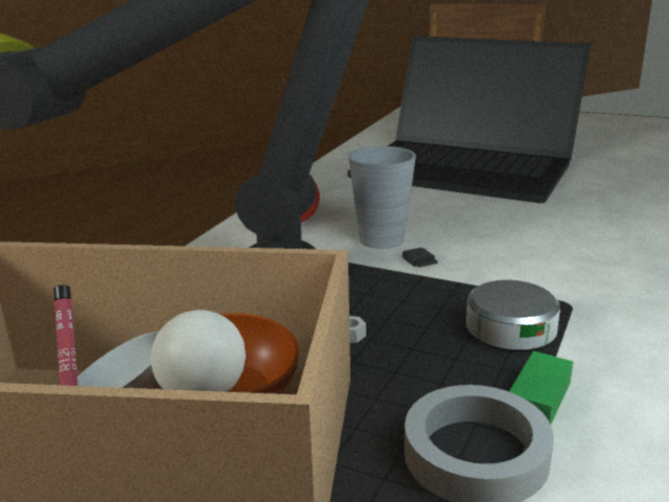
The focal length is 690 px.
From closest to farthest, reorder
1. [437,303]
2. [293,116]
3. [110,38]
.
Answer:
[110,38], [293,116], [437,303]

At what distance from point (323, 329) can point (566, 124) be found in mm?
854

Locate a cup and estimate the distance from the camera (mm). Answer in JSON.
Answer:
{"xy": [382, 194], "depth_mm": 806}

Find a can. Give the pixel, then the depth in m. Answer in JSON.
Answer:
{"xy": [512, 315], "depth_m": 0.611}

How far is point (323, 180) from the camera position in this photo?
1097mm

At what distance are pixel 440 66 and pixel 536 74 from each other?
6.81 inches

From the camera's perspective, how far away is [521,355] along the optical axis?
615 mm

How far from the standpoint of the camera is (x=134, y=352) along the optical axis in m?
0.534

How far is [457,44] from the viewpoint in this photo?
1226 mm

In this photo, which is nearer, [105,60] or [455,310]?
[105,60]

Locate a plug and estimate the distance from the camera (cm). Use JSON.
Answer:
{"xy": [419, 257], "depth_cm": 79.2}

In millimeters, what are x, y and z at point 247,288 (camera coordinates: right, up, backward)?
(-70, -30, -556)

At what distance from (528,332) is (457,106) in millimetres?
699

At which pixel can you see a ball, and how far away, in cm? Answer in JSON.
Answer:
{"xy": [198, 352], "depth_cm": 40.4}

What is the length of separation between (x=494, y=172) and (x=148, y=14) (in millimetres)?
640

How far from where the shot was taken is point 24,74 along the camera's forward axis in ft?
1.934

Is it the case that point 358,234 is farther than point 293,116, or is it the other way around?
point 358,234

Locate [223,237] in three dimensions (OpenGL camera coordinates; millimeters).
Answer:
(-142, 17, -888)

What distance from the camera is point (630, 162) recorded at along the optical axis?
1.149 meters

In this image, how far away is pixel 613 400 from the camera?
1.808 feet

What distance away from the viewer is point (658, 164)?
113.5 cm
